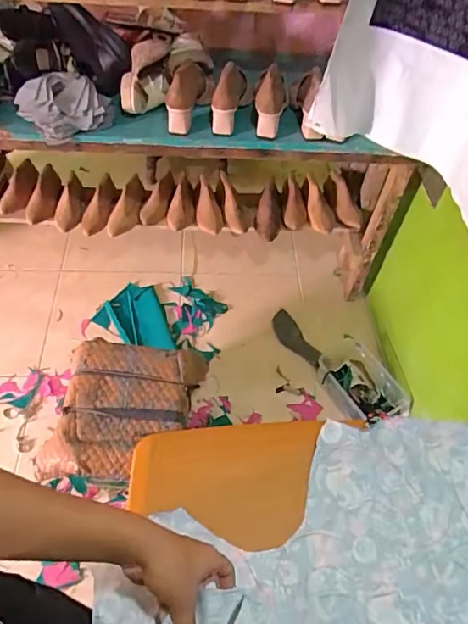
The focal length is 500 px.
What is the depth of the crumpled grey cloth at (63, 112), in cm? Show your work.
Edges: (16, 107), (113, 107)
True size ≈ 21.5 cm
Apparent size = 113 - 16 = 97 px
Depth = focal length · true size / apparent size = 500 · 21.5 / 97 = 110.8 cm
